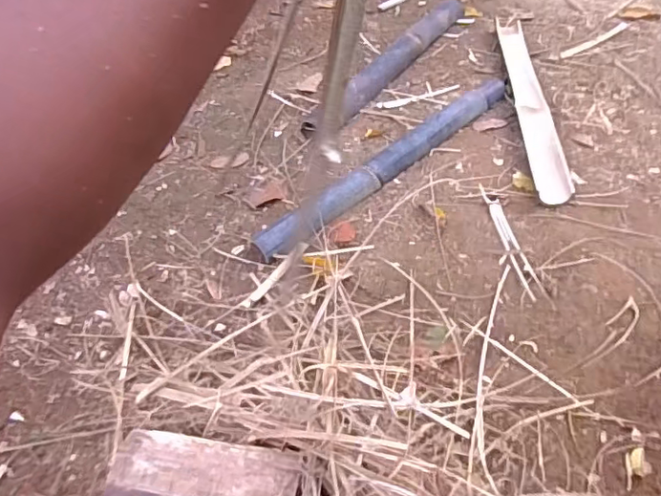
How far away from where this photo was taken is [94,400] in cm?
102.6

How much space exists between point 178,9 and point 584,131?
1.515 meters

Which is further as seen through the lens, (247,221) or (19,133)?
(247,221)

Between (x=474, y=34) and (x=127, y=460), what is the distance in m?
1.673

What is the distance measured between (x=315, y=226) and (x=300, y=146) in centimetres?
35.9

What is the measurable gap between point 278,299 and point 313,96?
2.578ft

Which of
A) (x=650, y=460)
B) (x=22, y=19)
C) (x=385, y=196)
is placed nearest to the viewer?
(x=22, y=19)

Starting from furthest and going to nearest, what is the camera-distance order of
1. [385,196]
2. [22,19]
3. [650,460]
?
[385,196], [650,460], [22,19]

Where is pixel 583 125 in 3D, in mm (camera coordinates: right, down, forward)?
(681, -338, 1509)

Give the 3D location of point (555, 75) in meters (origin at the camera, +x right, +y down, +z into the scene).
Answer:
(0.684, -0.534, 1.673)

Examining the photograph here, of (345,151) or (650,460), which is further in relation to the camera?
(345,151)

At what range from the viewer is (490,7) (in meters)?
2.002

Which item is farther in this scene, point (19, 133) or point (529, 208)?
point (529, 208)

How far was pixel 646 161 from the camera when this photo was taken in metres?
1.403

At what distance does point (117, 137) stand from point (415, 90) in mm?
1579

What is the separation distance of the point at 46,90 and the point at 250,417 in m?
0.813

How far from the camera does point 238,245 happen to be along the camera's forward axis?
4.157 feet

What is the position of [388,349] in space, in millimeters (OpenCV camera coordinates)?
(100, 172, 1036)

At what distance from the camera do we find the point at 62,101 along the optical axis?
17.0 centimetres

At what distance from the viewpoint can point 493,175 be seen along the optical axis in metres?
1.397

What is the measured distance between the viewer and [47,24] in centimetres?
16.5

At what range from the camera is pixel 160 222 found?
134.3 centimetres

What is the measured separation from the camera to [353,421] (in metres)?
0.897
